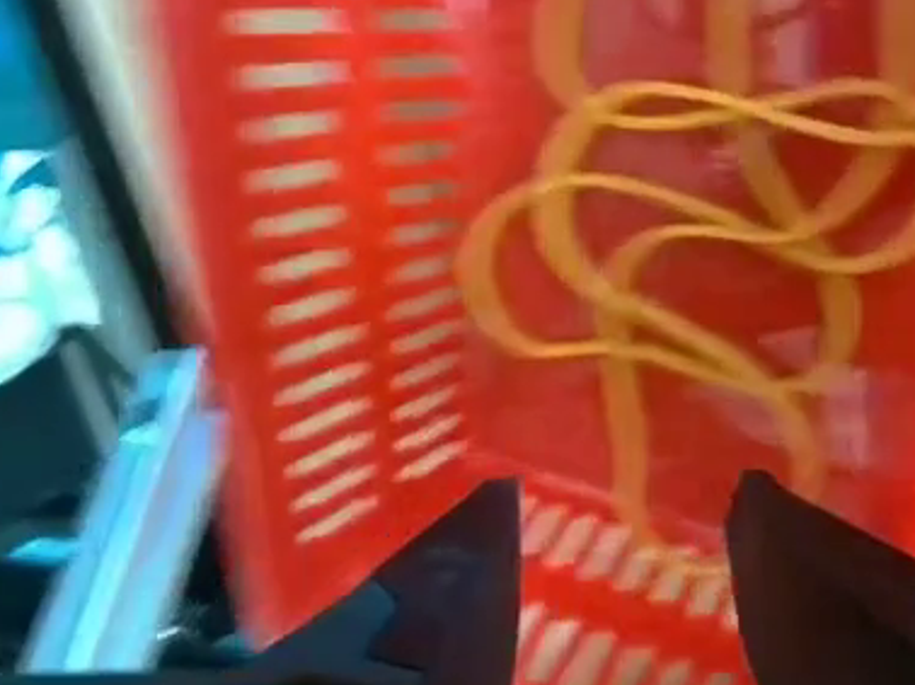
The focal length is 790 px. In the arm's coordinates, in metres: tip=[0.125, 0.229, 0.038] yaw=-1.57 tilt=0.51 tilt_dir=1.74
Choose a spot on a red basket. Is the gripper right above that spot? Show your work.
Red basket: pixel (364, 107)
Going straight down, the gripper lands at: (722, 397)
Gap right in the picture ≈ -0.055 m
Gap up in the picture ≈ 0.048 m
Picture right, in the arm's axes = (cos(yaw), sin(yaw)) = (cos(-1.57), sin(-1.57)) = (0.001, -1.000)
Picture up, in the arm's axes = (-sin(yaw), cos(yaw)) = (1.000, 0.001)
Move = gap right × picture right + gap up × picture up = -0.055 × (0.001, -1.000) + 0.048 × (1.000, 0.001) = (0.048, 0.055) m
Goal = tip + move = (0.125, 0.229) + (0.048, 0.055) = (0.173, 0.284) m
Distance to move = √(0.048² + 0.055²) = 0.073 m
Lined up (within 0.02 m)? 0.073 ≥ 0.02, so no
